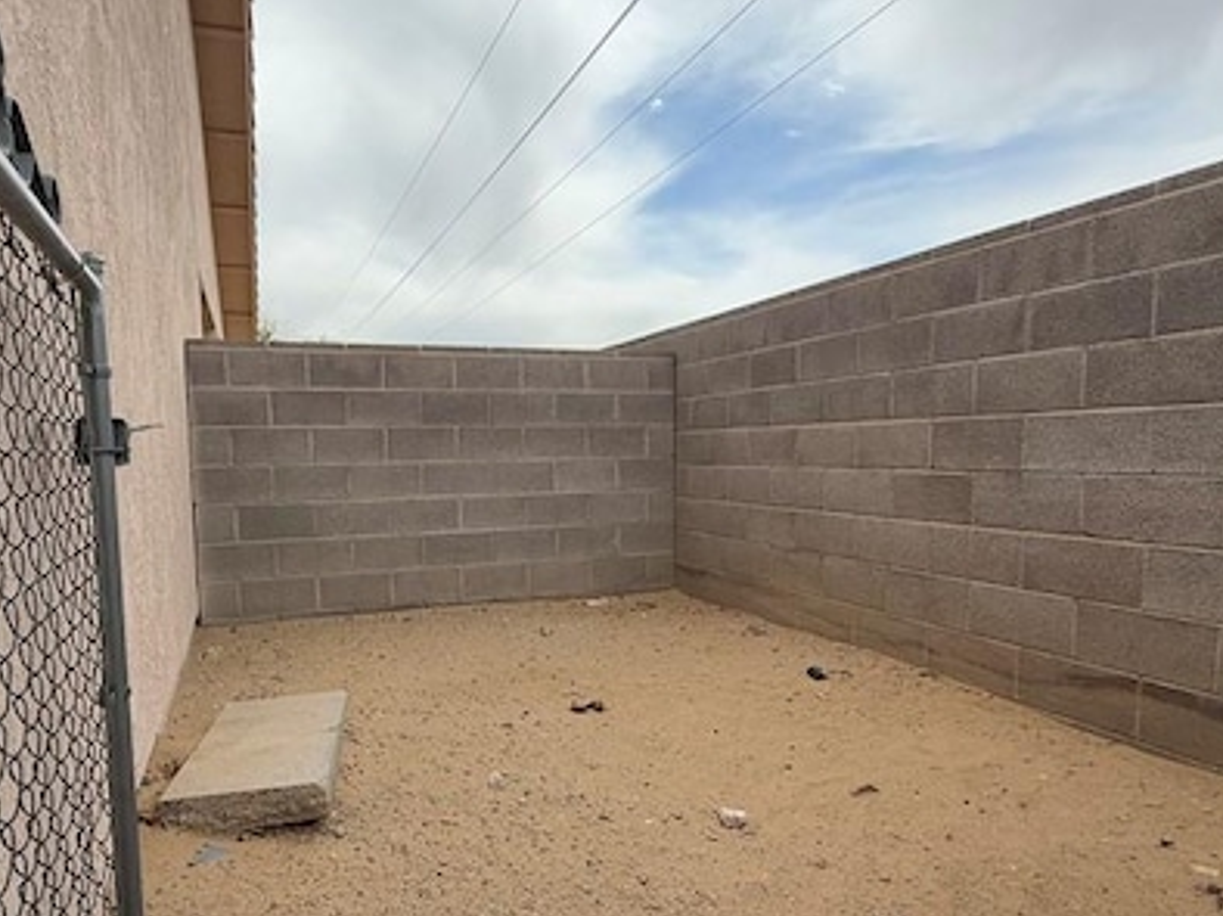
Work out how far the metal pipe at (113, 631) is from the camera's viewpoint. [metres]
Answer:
~1.579 metres
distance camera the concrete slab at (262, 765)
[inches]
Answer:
~99.6 inches
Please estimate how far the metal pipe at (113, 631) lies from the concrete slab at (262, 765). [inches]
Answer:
~41.4 inches
